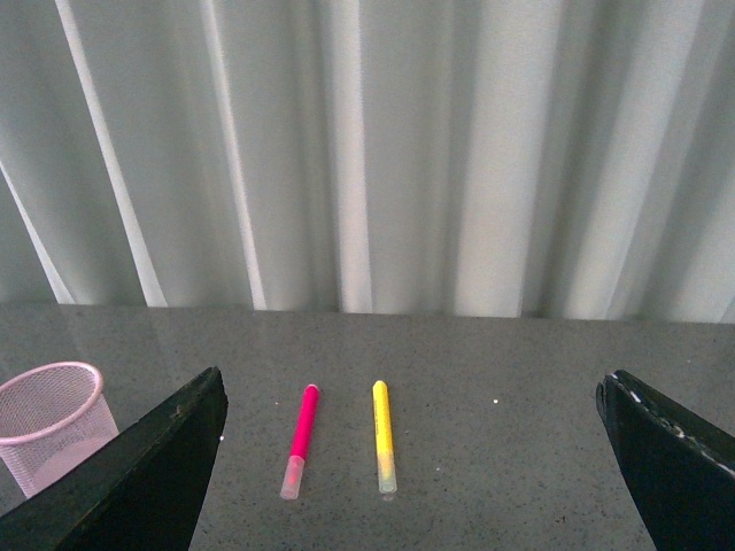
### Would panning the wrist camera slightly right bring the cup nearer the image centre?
No

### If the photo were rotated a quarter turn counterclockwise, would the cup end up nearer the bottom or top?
Bottom

